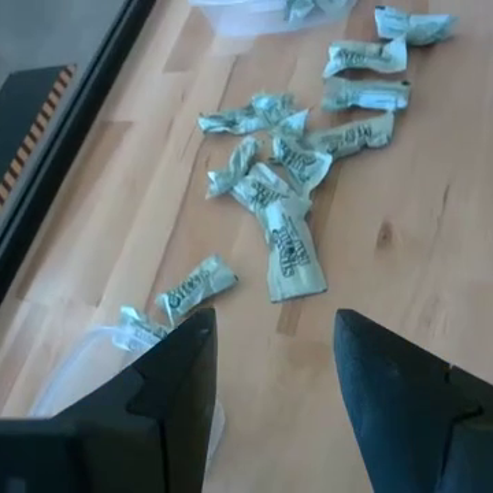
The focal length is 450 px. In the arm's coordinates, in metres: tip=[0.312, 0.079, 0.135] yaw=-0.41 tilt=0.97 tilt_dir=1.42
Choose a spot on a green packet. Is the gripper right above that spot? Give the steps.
Green packet: pixel (377, 56)
Going straight down, the gripper lands at: (355, 429)
Gap right in the image ≈ 0.052 m
Gap up in the image ≈ 0.227 m
Image right, in the arm's axes = (cos(yaw), sin(yaw)) = (cos(-0.41), sin(-0.41)) = (0.917, -0.399)
Image up, in the arm's axes = (-sin(yaw), cos(yaw)) = (0.399, 0.917)
Move = gap right × image right + gap up × image up = 0.052 × (0.917, -0.399) + 0.227 × (0.399, 0.917) = (0.138, 0.187) m
Target = tip + move = (0.312, 0.079) + (0.138, 0.187) = (0.450, 0.266) m
Length of the move = √(0.138² + 0.187²) = 0.232 m
Lined up (within 0.02 m)? 0.232 ≥ 0.02, so no
